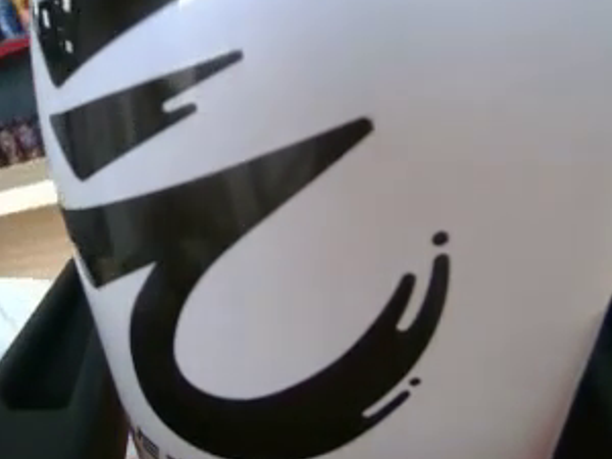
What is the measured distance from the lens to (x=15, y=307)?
0.417m

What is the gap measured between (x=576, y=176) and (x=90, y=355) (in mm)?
62

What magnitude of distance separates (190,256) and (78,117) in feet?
0.059

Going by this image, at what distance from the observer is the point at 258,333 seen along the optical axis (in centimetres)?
6.8

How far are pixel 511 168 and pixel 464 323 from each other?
0.054ft

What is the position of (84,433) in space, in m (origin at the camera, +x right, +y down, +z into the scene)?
(-0.025, 0.023, 0.075)

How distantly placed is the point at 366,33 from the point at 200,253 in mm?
26

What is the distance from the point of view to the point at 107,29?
6.1cm

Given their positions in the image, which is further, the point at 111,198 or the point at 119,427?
the point at 119,427

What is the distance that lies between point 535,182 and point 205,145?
0.100 ft

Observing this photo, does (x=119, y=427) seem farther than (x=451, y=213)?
Yes

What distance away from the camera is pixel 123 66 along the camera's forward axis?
0.061 metres

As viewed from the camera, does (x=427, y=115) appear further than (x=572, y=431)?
No

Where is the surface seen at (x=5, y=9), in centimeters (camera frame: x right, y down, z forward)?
(-89.2, -65.1, 194.2)

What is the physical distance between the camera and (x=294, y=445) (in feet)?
0.244

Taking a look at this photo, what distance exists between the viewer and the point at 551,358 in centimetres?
7.5

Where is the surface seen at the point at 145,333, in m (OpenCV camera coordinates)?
(-0.018, 0.011, 0.073)

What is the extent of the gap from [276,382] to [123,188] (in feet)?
0.084

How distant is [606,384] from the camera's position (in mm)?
85

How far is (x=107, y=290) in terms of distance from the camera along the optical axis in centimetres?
7.5

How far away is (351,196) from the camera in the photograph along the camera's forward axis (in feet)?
0.201
